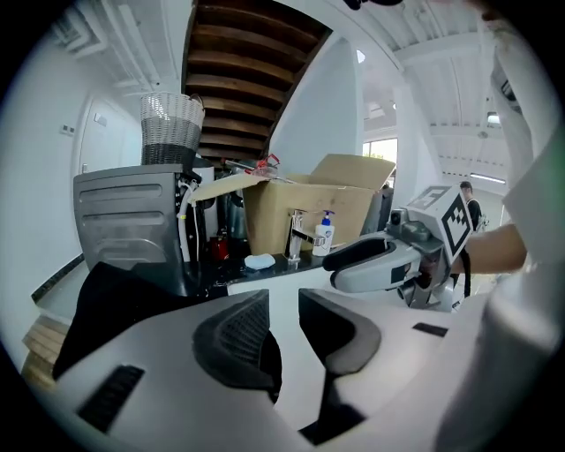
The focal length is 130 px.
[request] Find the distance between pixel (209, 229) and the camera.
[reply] 116.7 centimeters
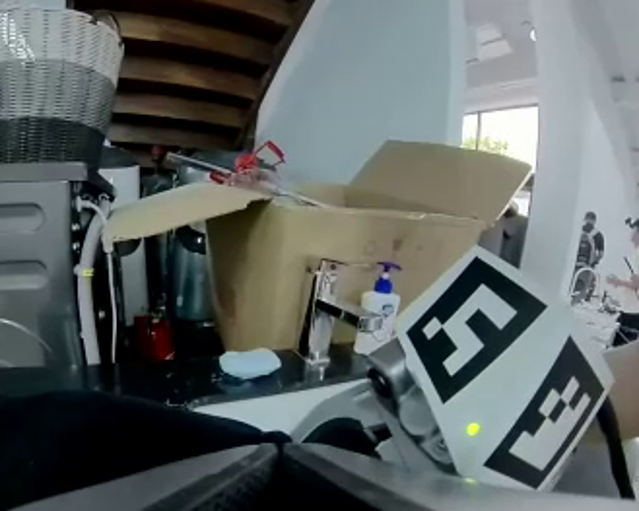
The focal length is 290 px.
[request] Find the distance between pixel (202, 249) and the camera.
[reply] 135.2 centimeters
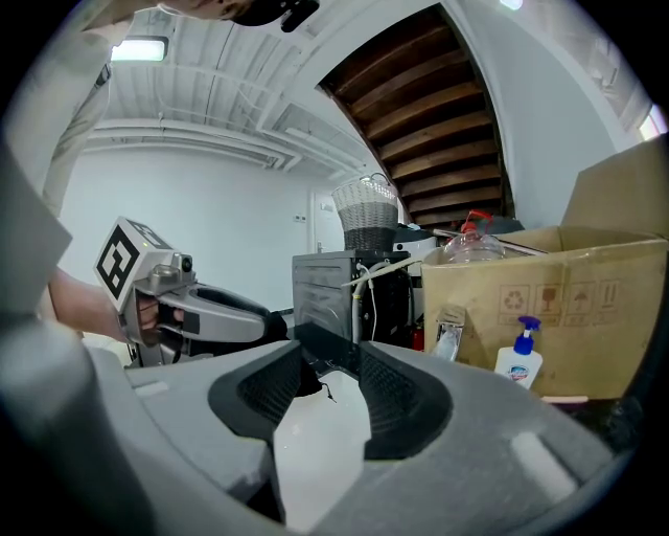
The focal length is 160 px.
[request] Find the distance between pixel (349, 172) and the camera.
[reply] 252.4 centimeters
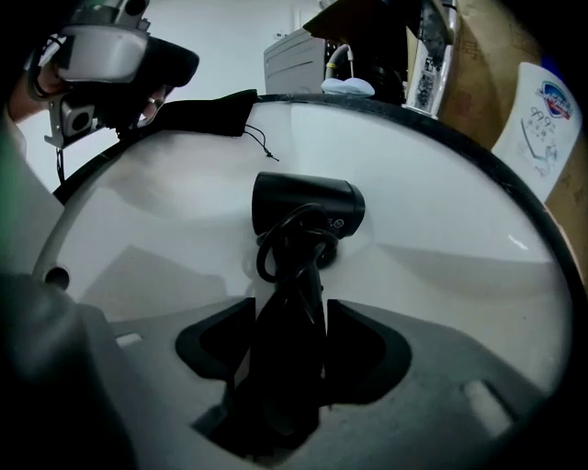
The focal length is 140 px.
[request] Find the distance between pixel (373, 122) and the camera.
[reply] 11.4 centimeters
